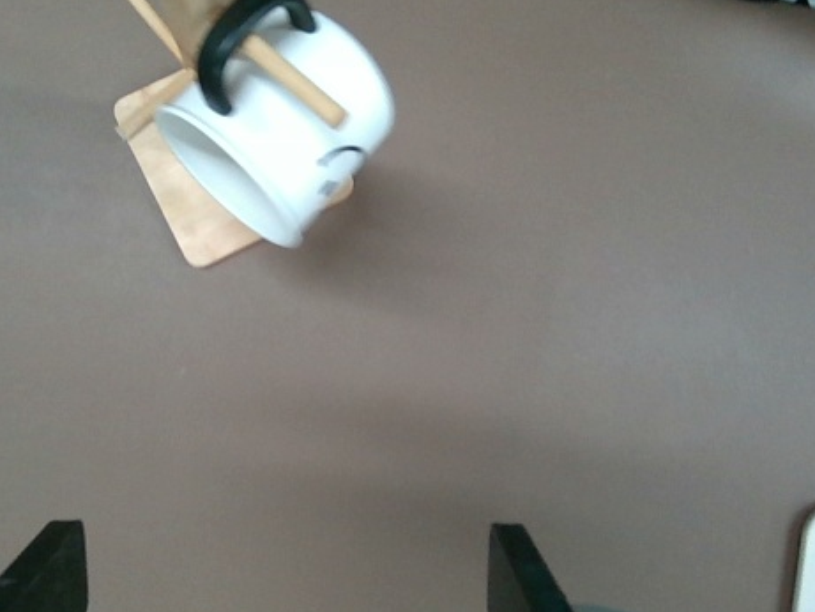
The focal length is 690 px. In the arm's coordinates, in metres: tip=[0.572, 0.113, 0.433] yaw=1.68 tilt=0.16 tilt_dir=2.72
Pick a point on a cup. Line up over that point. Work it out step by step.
Cup: at (273, 161)
Going straight down, the gripper lands at: (281, 397)
Gap right in the image: about -0.004 m
Gap up in the image: about 0.131 m
Image right, in the arm's axes = (cos(yaw), sin(yaw)) = (cos(1.68), sin(1.68)) = (-0.109, 0.994)
Image up, in the arm's axes = (-sin(yaw), cos(yaw)) = (-0.994, -0.109)
Move = gap right * image right + gap up * image up = -0.004 * (-0.109, 0.994) + 0.131 * (-0.994, -0.109) = (-0.130, -0.018) m
Target = tip + move = (0.572, 0.113) + (-0.130, -0.018) = (0.442, 0.095) m
Length of the move = sqrt((-0.130)^2 + (-0.018)^2) = 0.131 m
Lined up to begin with (within 0.02 m)? 0.131 >= 0.02, so no
